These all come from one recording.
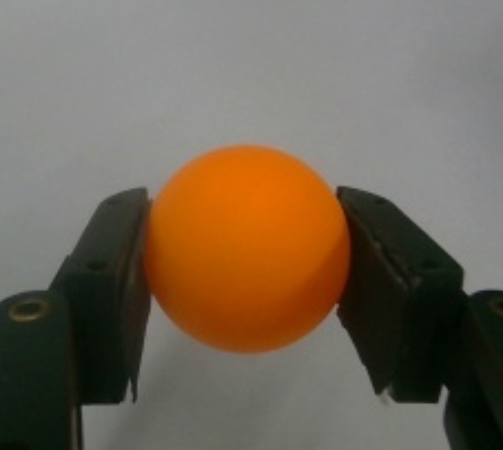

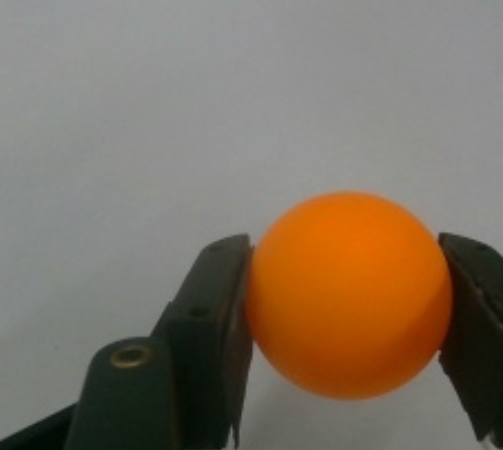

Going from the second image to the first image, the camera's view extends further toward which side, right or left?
right
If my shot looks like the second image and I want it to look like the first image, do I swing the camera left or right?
right
